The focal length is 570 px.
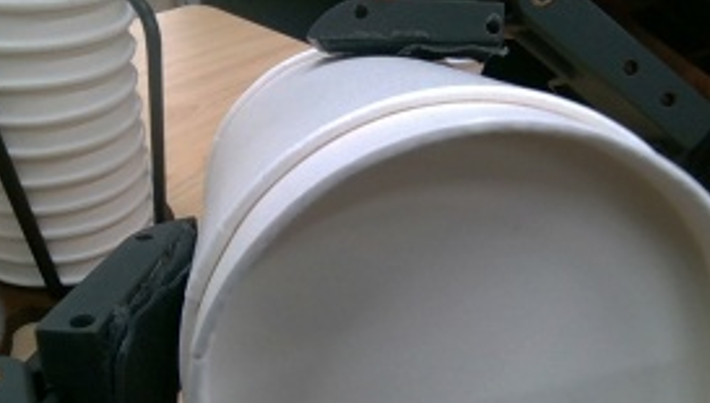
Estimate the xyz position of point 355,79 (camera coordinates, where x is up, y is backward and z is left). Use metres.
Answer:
(0.017, -0.082, 0.000)

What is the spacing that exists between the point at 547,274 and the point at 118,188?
0.745 ft

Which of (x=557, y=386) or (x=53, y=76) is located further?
(x=53, y=76)

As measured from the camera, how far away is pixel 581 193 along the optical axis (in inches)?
2.73

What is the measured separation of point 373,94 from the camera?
2.80 inches

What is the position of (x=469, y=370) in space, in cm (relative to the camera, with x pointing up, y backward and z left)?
(-2.3, -7.4, -1.5)

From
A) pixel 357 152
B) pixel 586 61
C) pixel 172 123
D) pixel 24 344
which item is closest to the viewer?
pixel 357 152

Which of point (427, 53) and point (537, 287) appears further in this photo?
point (427, 53)

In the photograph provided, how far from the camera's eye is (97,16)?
21.5cm

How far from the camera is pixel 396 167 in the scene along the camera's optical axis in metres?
0.07

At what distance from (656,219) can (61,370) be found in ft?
0.25

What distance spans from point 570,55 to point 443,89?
5.4 cm

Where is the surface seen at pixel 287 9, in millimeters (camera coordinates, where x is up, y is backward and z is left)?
(473, -1434, 168)

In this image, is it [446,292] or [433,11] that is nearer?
[446,292]

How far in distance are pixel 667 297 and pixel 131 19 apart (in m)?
0.23

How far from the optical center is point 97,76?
22.3 centimetres

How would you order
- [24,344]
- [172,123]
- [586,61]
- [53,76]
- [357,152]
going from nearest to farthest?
1. [357,152]
2. [586,61]
3. [53,76]
4. [24,344]
5. [172,123]

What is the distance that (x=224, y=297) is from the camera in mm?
65

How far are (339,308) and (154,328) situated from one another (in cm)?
2.6

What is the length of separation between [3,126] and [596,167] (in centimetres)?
21.7

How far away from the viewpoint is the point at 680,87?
0.11 m

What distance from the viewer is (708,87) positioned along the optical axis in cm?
13.5

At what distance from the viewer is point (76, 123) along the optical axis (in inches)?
8.94
